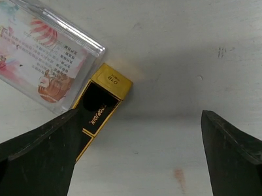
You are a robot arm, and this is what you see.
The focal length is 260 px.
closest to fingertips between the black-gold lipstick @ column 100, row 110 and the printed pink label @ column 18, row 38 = The black-gold lipstick
